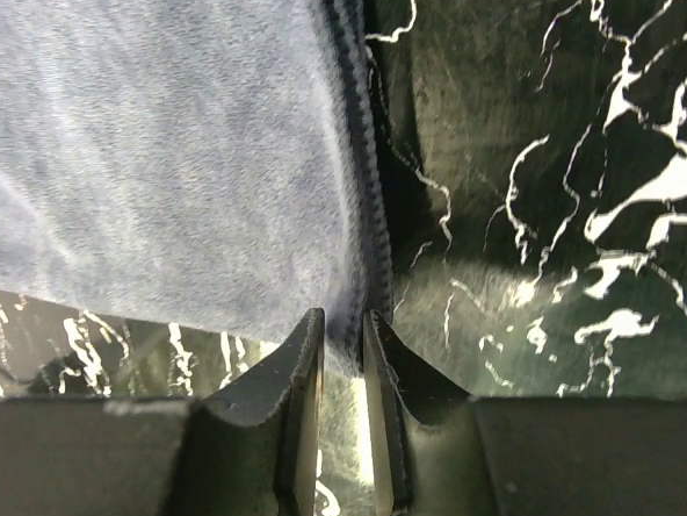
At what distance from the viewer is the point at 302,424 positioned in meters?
0.072

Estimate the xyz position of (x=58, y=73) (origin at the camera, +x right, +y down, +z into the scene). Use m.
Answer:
(-0.114, -0.073, 0.181)

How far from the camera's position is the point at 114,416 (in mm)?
33

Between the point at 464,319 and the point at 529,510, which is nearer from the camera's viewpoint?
the point at 529,510

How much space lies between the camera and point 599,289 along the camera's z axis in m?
0.140

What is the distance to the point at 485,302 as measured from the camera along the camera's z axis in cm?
16.0

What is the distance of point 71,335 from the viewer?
12.12 inches

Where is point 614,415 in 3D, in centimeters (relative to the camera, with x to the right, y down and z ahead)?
(2.0, 1.1, 3.2)

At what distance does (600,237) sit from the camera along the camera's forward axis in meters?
0.133

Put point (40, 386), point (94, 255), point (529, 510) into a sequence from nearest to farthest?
1. point (529, 510)
2. point (94, 255)
3. point (40, 386)

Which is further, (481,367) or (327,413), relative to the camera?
(327,413)

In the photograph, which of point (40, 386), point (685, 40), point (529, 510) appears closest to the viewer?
point (529, 510)

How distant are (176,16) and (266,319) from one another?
11.4 centimetres

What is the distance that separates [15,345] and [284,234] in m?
0.313

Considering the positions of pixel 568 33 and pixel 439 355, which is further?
pixel 439 355

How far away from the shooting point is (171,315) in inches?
8.31

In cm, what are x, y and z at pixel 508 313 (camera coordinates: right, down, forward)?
(5.8, 1.9, 15.7)

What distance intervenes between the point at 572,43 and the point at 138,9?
0.137 m

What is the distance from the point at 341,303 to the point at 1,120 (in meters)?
0.180

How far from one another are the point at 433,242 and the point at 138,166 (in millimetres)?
121

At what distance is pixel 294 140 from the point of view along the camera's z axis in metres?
0.152

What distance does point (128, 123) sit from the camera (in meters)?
0.177

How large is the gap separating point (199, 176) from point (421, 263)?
9.0cm
